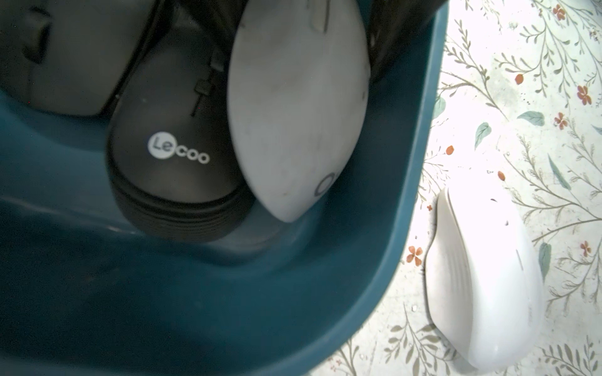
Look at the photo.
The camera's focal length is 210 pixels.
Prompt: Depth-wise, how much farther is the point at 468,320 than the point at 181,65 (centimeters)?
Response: 3.1 centimeters.

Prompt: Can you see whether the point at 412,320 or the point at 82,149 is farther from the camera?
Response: The point at 412,320.

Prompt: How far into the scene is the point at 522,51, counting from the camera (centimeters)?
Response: 18.3 centimeters.

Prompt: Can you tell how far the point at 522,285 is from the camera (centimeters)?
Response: 11.4 centimeters.

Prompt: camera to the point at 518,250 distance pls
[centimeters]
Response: 11.8 centimeters.

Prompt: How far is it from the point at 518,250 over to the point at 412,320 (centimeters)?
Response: 7.0 centimeters.

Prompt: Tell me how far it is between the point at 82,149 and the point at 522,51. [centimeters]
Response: 31.5 centimeters.

